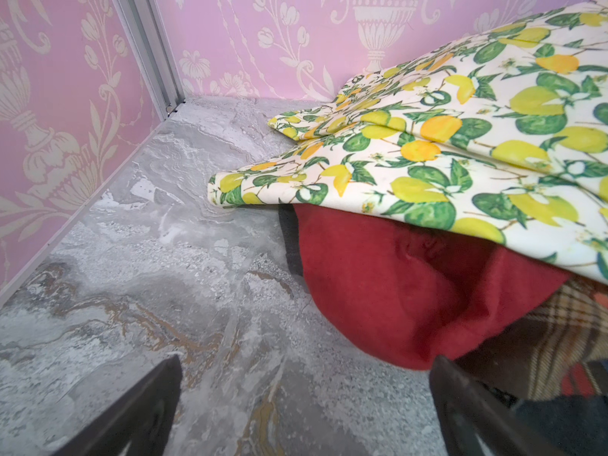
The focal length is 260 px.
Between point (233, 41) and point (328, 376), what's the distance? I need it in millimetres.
Approx. 418 mm

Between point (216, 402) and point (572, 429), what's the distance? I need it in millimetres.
Approx. 169 mm

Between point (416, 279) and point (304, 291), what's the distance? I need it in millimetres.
Approx. 76 mm

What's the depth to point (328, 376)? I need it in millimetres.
Approx. 148 mm

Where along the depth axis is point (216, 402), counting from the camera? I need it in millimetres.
Approx. 140 mm

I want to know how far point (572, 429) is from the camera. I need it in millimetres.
Approx. 114 mm

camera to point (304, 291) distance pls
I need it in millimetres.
Approx. 181 mm

